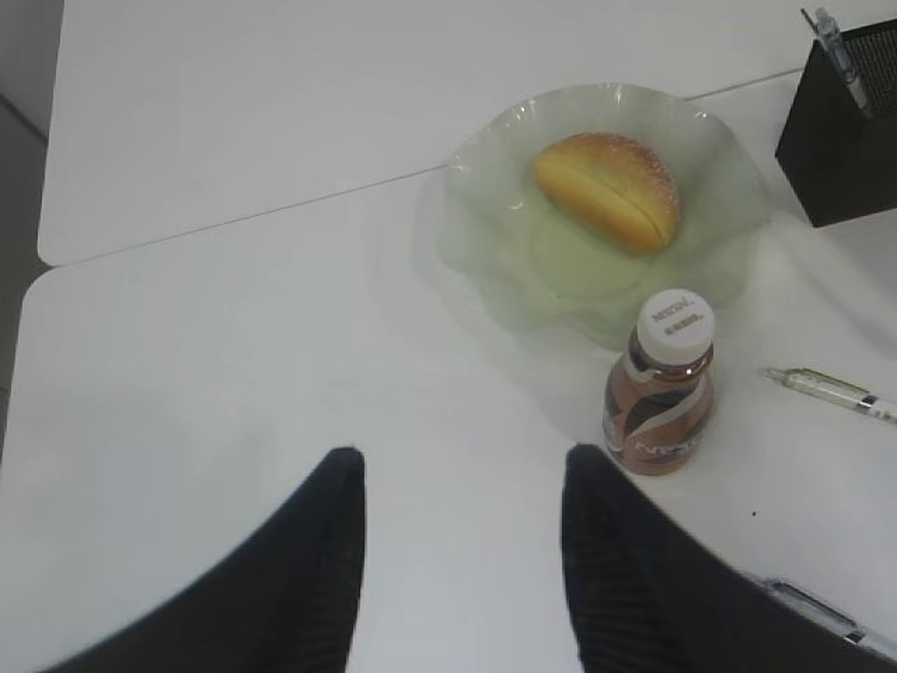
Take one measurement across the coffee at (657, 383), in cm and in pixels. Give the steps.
Actual size ≈ 5.3 cm
Edge pixels: (607, 383), (712, 383)
Size in pixels = 712 − 607 = 105 px
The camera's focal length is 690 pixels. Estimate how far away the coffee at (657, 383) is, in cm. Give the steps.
Distance = focal length × actual size ÷ size in pixels = 690 × 5.3 ÷ 105 = 34.8 cm
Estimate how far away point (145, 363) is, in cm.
53.7
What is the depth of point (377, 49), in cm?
66.0
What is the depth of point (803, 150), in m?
0.483
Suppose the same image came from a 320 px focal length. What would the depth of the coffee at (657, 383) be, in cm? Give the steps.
Distance = focal length × actual size ÷ size in pixels = 320 × 5.3 ÷ 105 = 16.2 cm
